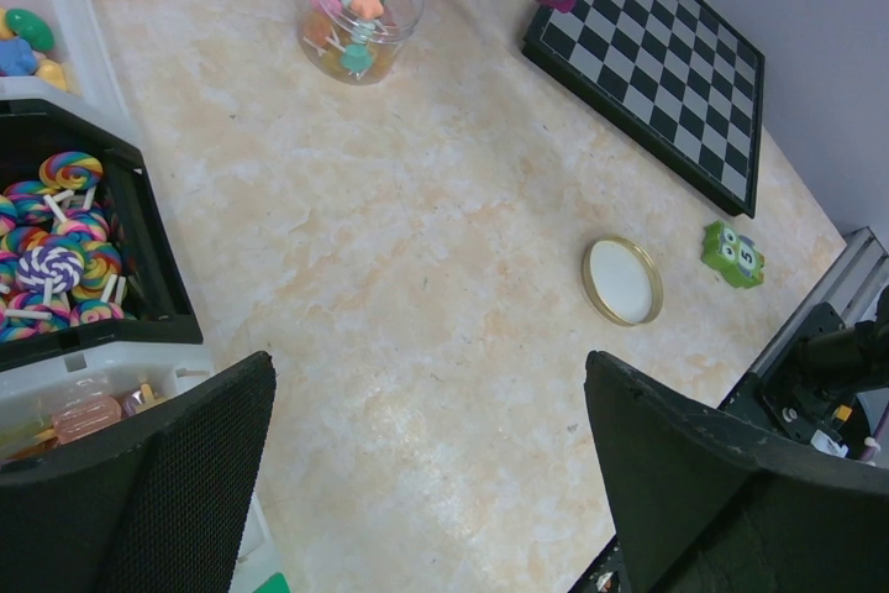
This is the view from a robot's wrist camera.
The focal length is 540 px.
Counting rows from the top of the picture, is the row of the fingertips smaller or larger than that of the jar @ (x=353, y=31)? Larger.
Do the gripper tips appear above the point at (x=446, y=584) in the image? Yes.
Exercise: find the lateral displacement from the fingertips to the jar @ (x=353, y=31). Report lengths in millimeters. Left: 57 millimeters.
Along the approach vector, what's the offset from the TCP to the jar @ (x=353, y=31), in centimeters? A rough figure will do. ~32 centimeters.
